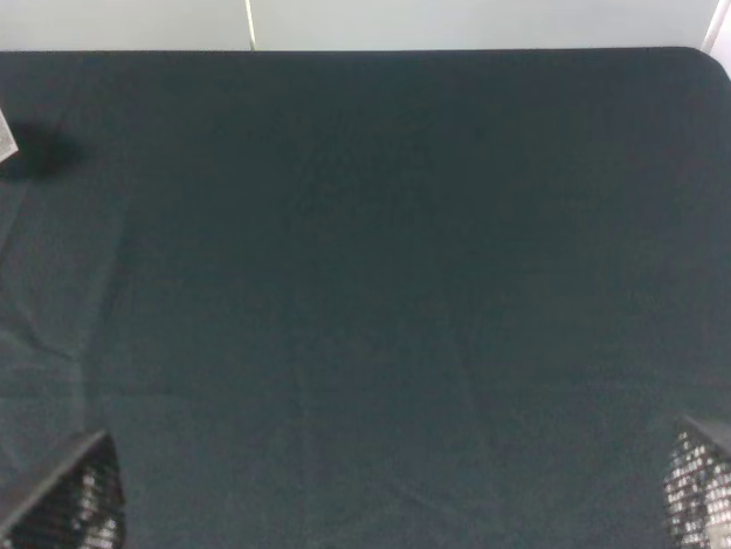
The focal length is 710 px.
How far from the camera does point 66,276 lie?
48.7 centimetres

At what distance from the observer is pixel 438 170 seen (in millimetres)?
569

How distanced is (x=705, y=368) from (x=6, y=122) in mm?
562

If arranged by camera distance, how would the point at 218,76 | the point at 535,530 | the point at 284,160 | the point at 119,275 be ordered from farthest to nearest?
1. the point at 218,76
2. the point at 284,160
3. the point at 119,275
4. the point at 535,530

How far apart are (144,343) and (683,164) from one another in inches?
17.13

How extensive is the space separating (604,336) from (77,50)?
533 millimetres

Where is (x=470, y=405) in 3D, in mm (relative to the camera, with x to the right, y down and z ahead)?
(63, 78, 426)

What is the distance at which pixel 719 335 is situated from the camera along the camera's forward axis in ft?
1.516

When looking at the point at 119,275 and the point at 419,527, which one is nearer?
the point at 419,527

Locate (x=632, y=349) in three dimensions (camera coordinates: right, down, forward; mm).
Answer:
(169, 47, 454)

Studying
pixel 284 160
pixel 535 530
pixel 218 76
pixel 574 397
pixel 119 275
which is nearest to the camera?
pixel 535 530

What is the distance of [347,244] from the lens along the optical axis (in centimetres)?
51.4

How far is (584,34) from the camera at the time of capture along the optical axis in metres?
0.699

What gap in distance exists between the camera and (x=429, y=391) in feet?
1.418

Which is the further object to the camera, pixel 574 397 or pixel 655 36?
pixel 655 36

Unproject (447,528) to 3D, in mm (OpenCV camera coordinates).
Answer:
(43, 133, 377)

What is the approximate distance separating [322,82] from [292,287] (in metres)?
0.245

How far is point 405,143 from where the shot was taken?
591 mm

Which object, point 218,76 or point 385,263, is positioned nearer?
point 385,263

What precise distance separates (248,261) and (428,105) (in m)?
0.233

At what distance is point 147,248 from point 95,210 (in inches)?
2.37

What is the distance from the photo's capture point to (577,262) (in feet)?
1.655

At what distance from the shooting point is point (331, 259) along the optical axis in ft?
1.650
